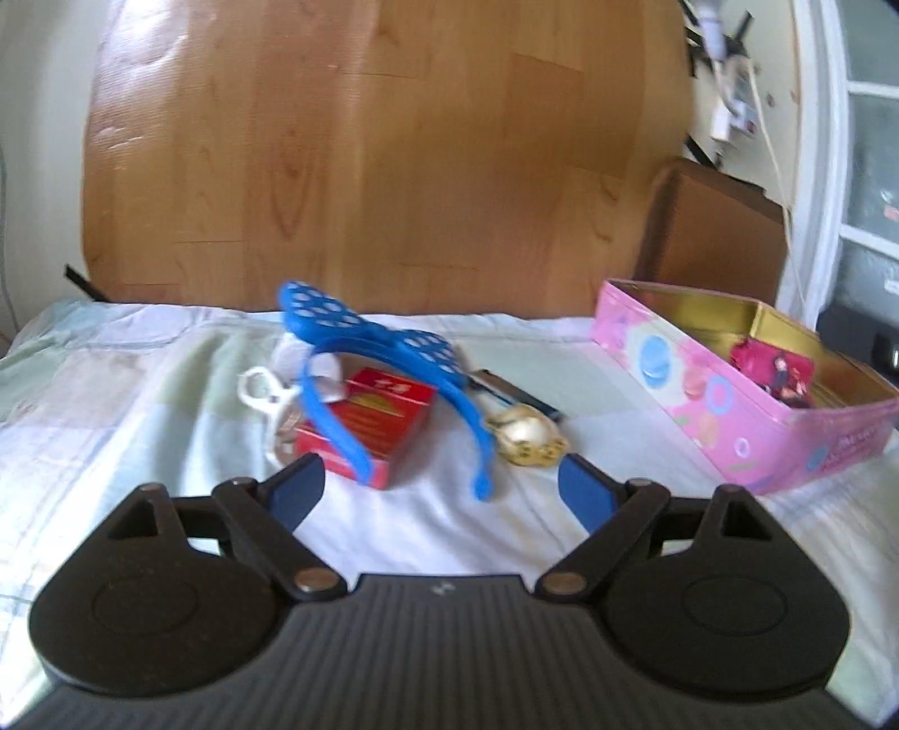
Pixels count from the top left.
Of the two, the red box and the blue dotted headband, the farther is the blue dotted headband.
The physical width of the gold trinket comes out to 39 mm.
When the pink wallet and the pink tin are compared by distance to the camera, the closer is the pink tin.
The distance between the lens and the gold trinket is 240 mm.
